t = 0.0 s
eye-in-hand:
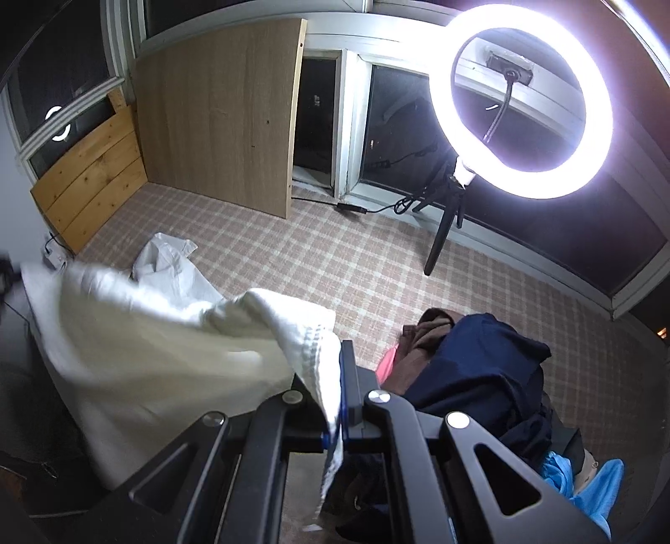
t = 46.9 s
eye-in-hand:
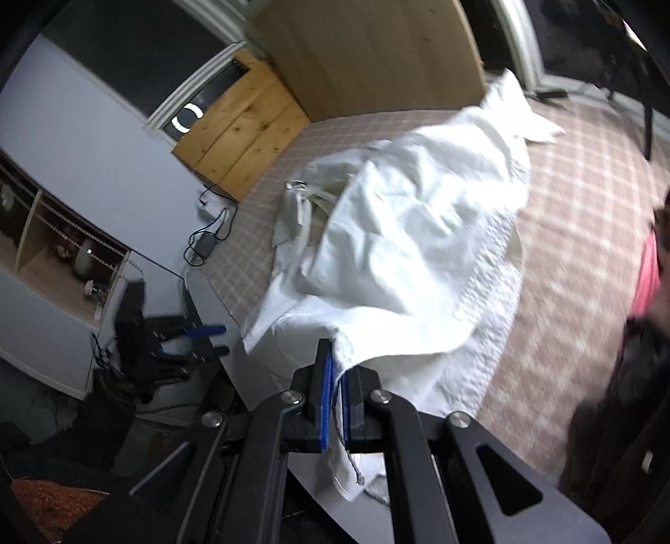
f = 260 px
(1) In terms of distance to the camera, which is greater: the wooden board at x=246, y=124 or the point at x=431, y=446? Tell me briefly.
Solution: The wooden board at x=246, y=124 is the more distant one.
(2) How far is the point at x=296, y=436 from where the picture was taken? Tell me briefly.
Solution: It's about 6.4 cm away.
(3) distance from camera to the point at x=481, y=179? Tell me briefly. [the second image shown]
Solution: That's 25.4 cm.
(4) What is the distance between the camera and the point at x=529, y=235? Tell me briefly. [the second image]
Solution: Estimated at 22.1 cm.
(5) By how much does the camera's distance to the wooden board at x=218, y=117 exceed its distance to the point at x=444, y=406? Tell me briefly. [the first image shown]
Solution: The wooden board at x=218, y=117 is 21.6 cm farther back.
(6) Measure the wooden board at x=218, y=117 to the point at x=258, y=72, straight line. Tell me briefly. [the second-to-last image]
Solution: About 14.5 cm apart.
